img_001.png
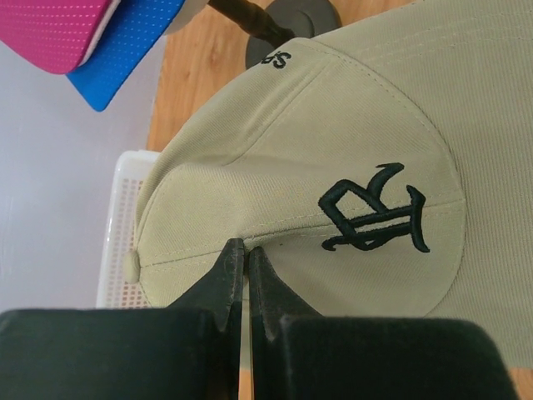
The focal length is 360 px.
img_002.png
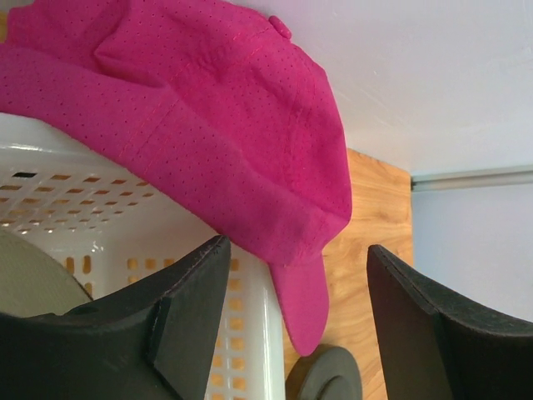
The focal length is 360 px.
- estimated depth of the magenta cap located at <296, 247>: 7.0 inches
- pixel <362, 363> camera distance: 18.9 inches
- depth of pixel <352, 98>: 12.4 inches
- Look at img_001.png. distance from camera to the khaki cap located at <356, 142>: 6.3 inches
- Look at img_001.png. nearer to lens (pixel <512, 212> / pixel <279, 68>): pixel <512, 212>
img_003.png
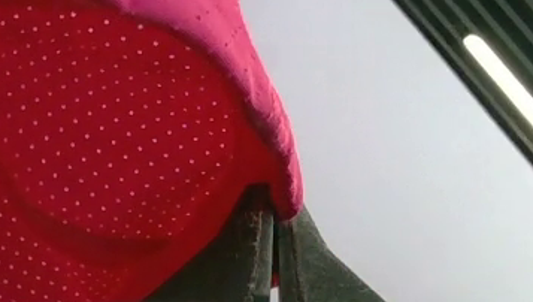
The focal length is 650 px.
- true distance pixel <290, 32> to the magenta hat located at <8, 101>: 29.0 inches
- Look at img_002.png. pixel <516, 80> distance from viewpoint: 10.7 inches
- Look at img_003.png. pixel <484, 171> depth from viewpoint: 35.6 inches
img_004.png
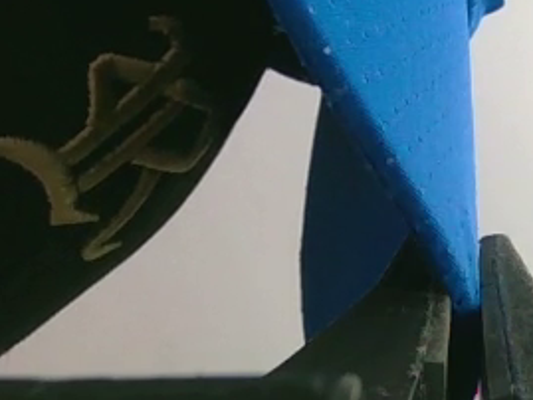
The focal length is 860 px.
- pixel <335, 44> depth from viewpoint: 3.4 inches
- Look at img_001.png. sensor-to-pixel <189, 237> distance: 6.3 inches
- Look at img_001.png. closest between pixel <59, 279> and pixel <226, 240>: pixel <226, 240>
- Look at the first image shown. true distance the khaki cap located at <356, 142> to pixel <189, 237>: 3.4 inches
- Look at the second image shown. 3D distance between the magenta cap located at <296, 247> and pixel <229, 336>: 2.3 inches
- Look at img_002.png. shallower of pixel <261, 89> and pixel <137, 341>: pixel <137, 341>
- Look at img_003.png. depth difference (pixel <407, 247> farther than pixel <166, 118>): 28.1 inches
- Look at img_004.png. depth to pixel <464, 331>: 4.3 inches
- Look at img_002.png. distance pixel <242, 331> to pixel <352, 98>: 8.8 inches
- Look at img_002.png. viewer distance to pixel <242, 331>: 7.1 inches
